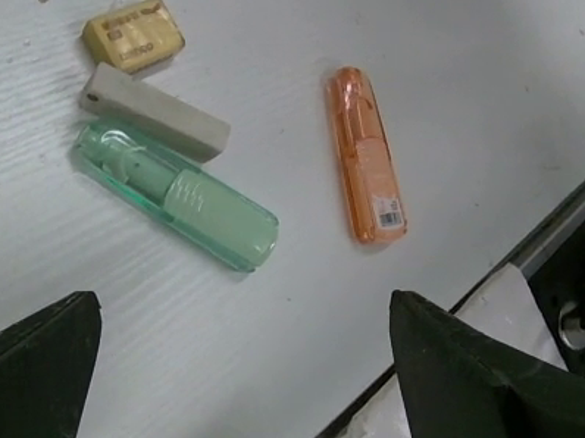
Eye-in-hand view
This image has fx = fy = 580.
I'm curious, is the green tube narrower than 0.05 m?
yep
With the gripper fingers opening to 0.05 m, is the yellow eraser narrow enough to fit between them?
yep
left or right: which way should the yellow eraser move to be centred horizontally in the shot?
right
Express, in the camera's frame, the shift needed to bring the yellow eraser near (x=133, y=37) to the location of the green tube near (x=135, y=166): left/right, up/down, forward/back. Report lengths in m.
right: 0.002 m, down: 0.049 m and back: 0.005 m
